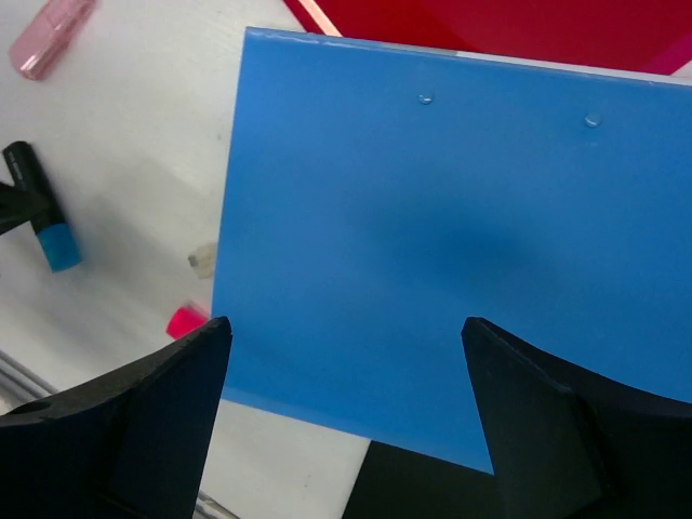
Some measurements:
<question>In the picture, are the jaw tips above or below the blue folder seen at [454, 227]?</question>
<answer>In the picture, the jaw tips are below the blue folder seen at [454, 227].</answer>
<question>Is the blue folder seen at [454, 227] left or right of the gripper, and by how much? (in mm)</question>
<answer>Probably 62 mm to the right.</answer>
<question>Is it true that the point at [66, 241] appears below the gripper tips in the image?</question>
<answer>No.</answer>
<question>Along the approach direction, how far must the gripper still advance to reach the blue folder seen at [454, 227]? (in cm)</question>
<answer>Approx. 9.5 cm.</answer>
